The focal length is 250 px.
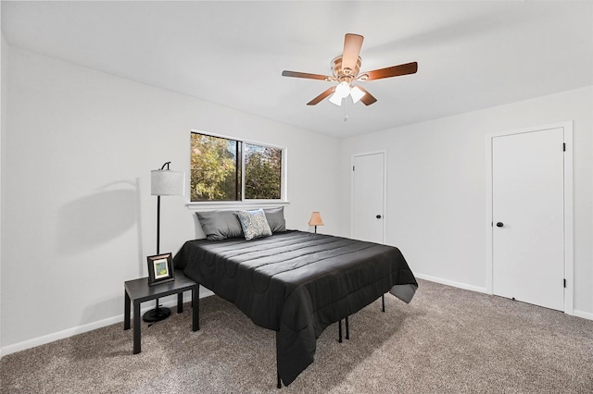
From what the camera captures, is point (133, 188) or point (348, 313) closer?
point (348, 313)

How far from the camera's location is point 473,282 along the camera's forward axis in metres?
3.42

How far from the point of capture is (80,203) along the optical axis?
2.30 meters

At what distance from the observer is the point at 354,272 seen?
2064 millimetres

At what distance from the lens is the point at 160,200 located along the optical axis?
110 inches

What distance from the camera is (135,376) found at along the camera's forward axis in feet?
5.68

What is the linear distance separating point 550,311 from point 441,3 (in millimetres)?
3438

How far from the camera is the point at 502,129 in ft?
10.5

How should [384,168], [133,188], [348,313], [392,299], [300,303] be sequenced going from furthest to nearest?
[384,168], [392,299], [133,188], [348,313], [300,303]

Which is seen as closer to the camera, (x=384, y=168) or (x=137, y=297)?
(x=137, y=297)

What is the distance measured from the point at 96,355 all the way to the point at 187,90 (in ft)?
8.75

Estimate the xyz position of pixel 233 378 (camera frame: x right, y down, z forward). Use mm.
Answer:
(-443, 1270, 1720)

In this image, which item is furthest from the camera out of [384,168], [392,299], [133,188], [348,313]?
[384,168]

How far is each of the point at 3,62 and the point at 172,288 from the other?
2.23 metres

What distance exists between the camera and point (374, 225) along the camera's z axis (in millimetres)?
4539

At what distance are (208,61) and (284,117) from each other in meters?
1.69

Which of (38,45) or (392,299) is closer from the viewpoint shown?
(38,45)

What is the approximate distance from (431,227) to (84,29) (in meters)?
4.52

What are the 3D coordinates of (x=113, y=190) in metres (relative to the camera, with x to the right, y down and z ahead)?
(-1.84, -0.06, 2.48)

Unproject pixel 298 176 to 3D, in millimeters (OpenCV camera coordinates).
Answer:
(41, -366, 4324)

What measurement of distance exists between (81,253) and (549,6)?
4.08 m

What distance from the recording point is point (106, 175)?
2443 mm

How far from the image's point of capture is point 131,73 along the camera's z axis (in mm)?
2453
